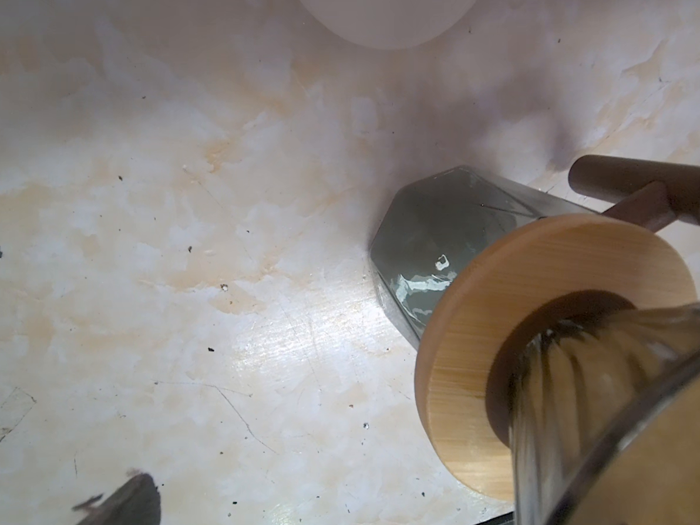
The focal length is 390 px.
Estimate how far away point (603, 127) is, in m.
0.222
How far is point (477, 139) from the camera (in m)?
0.211
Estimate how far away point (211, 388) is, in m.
0.229
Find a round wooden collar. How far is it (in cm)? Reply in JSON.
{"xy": [571, 265], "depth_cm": 12.0}
